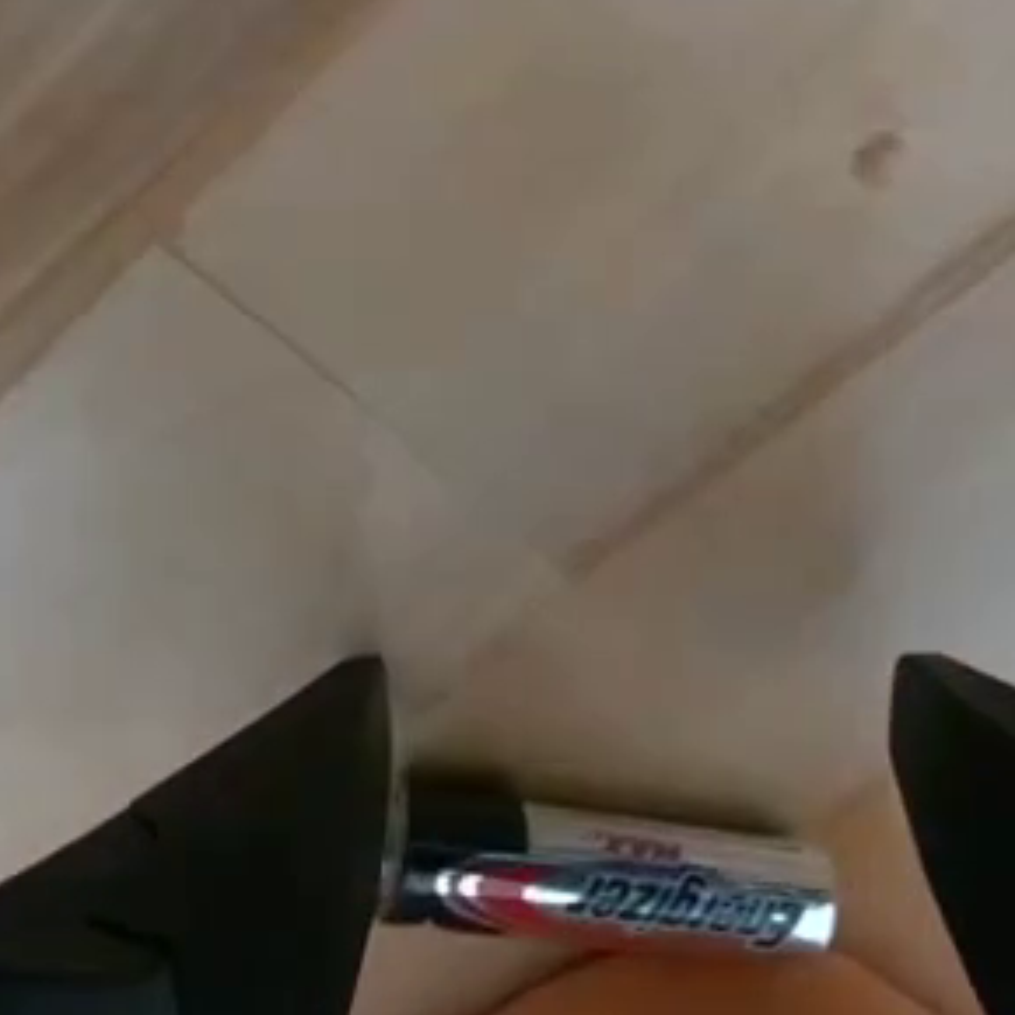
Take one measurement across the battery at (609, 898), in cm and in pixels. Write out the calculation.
Actual size ≈ 1.4 cm
Endpoints: (603, 947), (621, 816)
Size in the image = √((621 − 603)² + (947 − 816)²) = 132 px
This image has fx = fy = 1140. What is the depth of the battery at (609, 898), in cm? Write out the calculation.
Distance = focal length × actual size / size in the image = 1140 × 1.4 / 132 = 12.1 cm
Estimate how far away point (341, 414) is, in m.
0.091
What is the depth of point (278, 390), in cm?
8.9
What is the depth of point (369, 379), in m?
0.090
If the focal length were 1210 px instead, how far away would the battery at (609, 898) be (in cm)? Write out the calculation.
Distance = focal length × actual size / size in the image = 1210 × 1.4 / 132 = 12.8 cm
